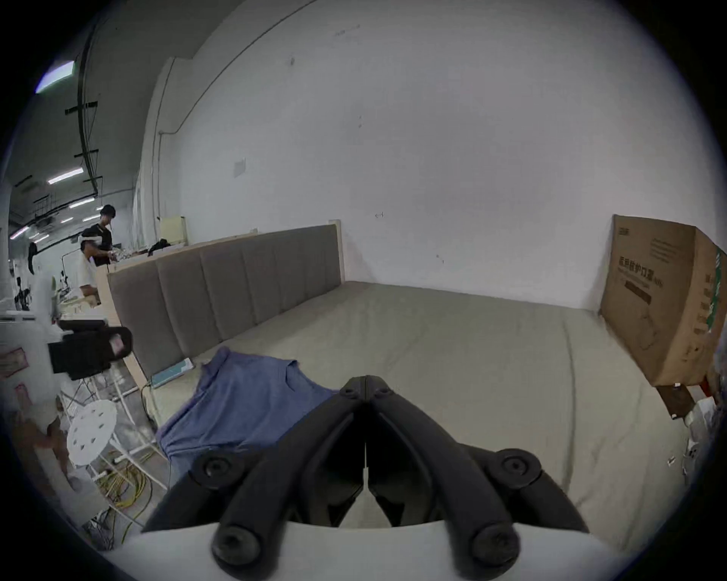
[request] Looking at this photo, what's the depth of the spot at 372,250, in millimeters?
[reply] It's 1211 mm away.
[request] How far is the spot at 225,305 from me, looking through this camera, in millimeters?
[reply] The depth is 673 mm.
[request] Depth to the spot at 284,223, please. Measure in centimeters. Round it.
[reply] I'd estimate 147 cm.
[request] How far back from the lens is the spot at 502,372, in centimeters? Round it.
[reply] Estimated at 46 cm.
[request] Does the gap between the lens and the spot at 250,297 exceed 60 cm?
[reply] Yes
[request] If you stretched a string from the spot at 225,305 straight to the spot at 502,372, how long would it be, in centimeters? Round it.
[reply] ~90 cm
